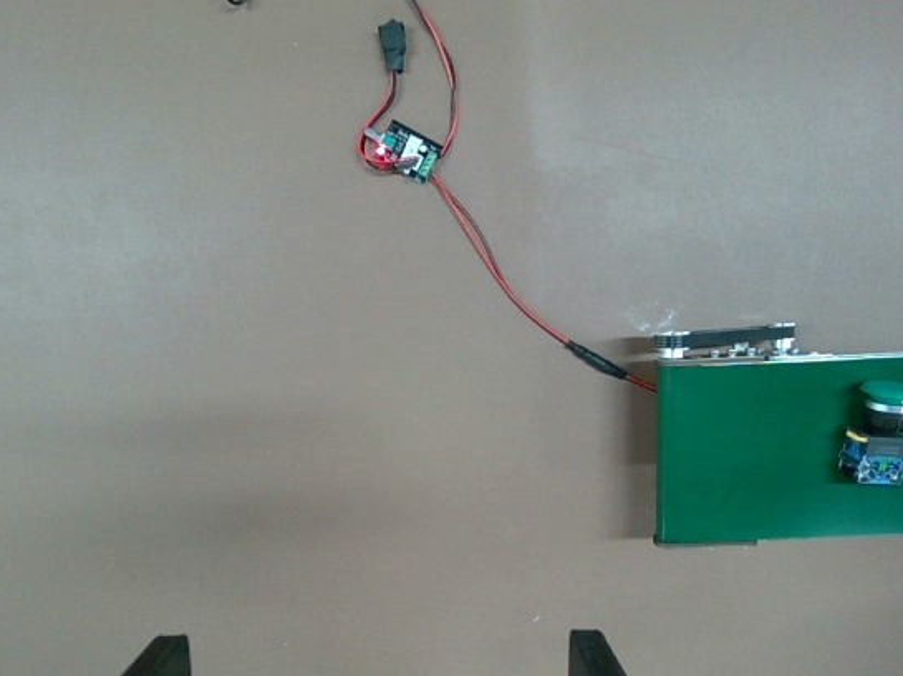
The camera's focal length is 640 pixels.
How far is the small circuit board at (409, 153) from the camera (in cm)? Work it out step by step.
True size ≈ 5.0 cm
Edge pixels: (381, 137), (433, 166)
Apparent size = √((433 − 381)² + (166 − 137)²) = 60 px
Depth = focal length × true size ÷ apparent size = 640 × 5.0 ÷ 60 = 53.3 cm
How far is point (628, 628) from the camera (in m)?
0.623
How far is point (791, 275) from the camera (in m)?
0.557
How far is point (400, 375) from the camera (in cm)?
58.7
